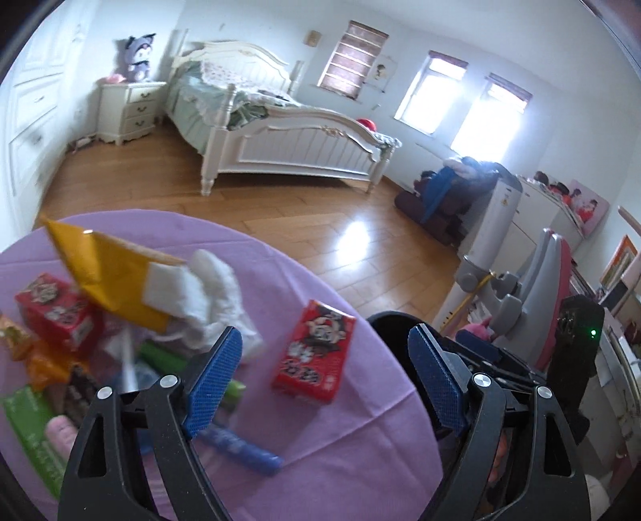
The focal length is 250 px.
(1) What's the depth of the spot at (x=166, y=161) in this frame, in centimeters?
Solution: 153.9 cm
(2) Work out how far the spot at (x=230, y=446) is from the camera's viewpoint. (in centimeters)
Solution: 12.9 cm
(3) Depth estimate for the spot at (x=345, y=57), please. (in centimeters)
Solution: 285.8 cm
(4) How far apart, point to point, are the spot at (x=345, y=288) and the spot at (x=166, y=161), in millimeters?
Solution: 1663 mm
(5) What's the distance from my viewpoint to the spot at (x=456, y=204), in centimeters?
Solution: 225.6 cm
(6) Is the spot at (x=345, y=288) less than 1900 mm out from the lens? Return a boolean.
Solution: true
